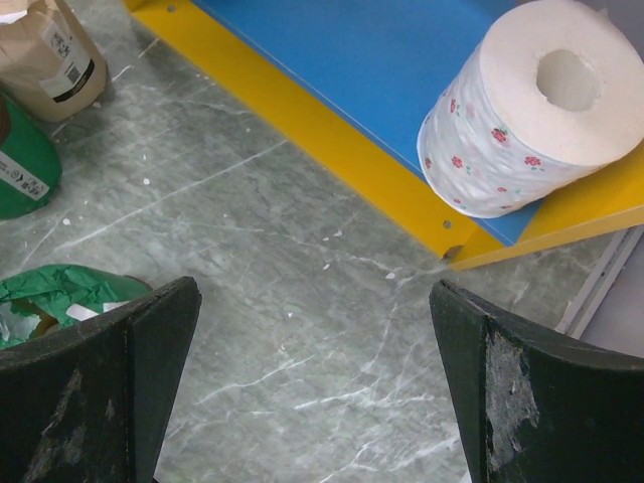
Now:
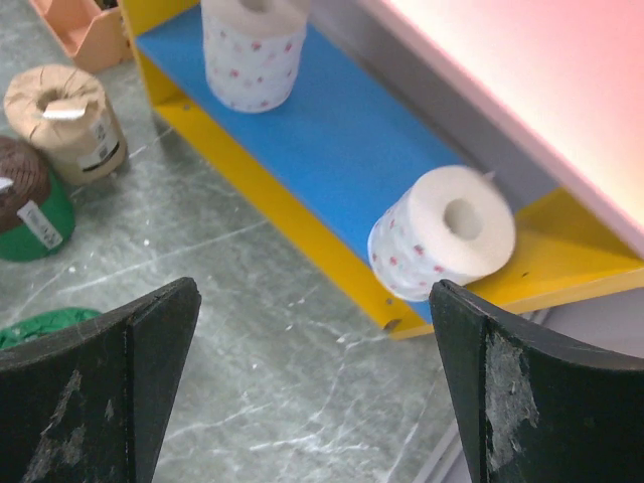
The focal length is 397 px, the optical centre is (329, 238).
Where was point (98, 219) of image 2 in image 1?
[87, 160]
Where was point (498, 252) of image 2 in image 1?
[629, 124]
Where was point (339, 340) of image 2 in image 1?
[389, 276]
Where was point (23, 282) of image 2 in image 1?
[15, 241]
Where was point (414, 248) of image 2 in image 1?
[490, 133]
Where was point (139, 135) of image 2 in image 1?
[120, 52]
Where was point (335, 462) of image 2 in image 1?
[396, 416]
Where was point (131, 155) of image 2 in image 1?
[114, 78]
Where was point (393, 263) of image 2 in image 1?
[457, 165]
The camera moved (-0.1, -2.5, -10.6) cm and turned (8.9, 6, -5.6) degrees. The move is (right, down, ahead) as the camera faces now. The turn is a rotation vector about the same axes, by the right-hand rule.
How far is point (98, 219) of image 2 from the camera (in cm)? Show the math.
In image 1: (87, 160)
Lens distortion: small
Corrected for the turn = (87, 160) rotated by (-8.9, -6, 5.6) degrees = (39, 193)
Parallax in x = 39 - 98 = -59 px
Pixels from centre = 39 - 329 = -290 px
Depth = (focal length * move right - pixels from centre * move ahead) / parallax = (397 * (-0.1) - (-290) * (-10.6)) / (-59) = (-39.7 - 3074) / (-59) = -3113.7 / (-59) = 52.8 cm
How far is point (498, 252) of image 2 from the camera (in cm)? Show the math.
In image 1: (629, 124)
Lens distortion: small
Corrected for the turn = (629, 124) rotated by (-8.9, -6, 5.6) degrees = (568, 219)
Parallax in x = 568 - 498 = 70 px
Pixels from centre = 568 - 329 = 239 px
Depth = (focal length * move right - pixels from centre * move ahead) / parallax = (397 * (-0.1) - 239 * (-10.6)) / 70 = (-39.7 - (-2533.4)) / 70 = 2493.7 / 70 = 35.6 cm
